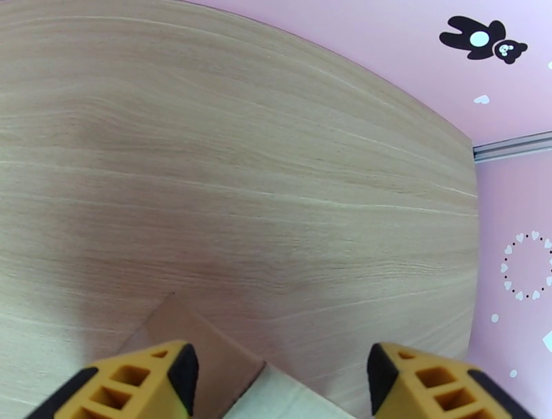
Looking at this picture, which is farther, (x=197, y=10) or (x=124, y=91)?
(x=197, y=10)

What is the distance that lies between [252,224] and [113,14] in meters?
0.27

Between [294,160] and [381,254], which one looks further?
[381,254]

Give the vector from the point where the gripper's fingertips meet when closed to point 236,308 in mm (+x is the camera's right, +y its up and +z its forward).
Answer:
(-43, -37, 162)

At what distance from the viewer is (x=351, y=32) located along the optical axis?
303mm

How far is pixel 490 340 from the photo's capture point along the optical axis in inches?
21.03

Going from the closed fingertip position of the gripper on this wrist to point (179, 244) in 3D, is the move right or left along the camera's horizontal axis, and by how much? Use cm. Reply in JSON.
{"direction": "left", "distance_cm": 8.7}

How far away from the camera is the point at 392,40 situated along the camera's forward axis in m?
0.31

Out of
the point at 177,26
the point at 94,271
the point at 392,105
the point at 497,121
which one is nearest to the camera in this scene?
the point at 94,271

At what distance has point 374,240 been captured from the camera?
1.146 ft

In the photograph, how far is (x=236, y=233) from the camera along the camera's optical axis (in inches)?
10.18

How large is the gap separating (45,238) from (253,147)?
0.21 m

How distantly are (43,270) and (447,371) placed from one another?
0.26 metres

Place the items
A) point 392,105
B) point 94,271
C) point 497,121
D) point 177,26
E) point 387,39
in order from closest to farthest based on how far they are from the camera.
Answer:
point 94,271, point 177,26, point 387,39, point 392,105, point 497,121

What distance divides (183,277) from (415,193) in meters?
0.35

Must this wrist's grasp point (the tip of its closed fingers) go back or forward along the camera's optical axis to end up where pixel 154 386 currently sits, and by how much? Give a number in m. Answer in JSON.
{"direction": "back", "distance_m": 0.031}

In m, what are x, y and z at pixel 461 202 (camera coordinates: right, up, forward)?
(0.367, 0.025, 0.502)

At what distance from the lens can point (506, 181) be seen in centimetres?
55.1

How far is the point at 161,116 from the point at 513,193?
75.0cm

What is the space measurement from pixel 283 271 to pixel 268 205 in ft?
0.22

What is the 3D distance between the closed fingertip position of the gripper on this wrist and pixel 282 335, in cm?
19.8

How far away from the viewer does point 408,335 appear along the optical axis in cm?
38.5

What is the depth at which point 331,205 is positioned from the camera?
0.32m

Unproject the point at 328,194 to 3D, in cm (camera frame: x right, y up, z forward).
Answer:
(5.3, 2.2, 31.6)

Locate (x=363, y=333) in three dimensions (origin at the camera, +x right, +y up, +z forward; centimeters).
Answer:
(10.5, -15.1, 33.3)

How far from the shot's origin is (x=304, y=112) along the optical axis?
0.31m
